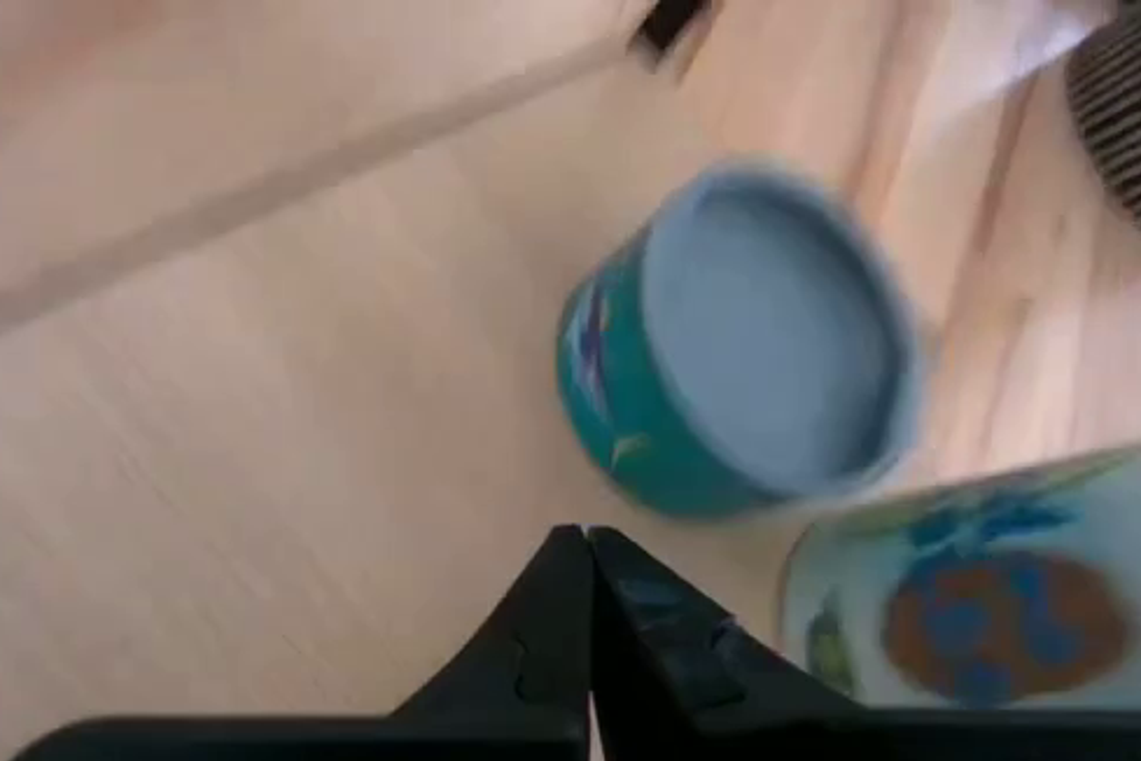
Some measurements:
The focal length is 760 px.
<question>Is the breadth of the short teal tuna can smaller than 1.7 in? True or false?</question>
<answer>false</answer>
<question>How much distance separates the camera from the short teal tuna can in inches?</question>
<answer>5.5 in</answer>
